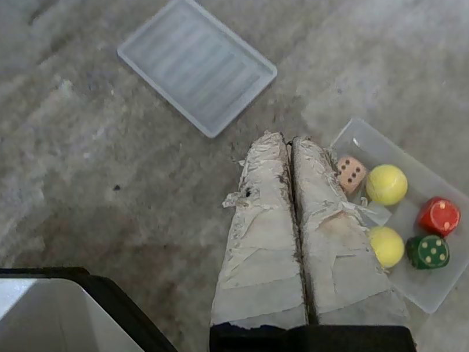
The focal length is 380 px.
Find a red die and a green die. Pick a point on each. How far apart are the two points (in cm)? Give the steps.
Red die: at (438, 218), depth ≈ 57.0 cm
Green die: at (428, 251), depth ≈ 55.8 cm
Offset across the image ≈ 5.2 cm
Depth offset = 57.0 − 55.8 = 1.2 cm
Distance = √(offset across the image² + depth offset²) = √(5.2² + 1.2²) = 5.3 cm
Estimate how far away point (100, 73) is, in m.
0.724
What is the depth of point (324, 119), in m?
0.675
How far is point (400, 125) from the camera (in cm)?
66.5
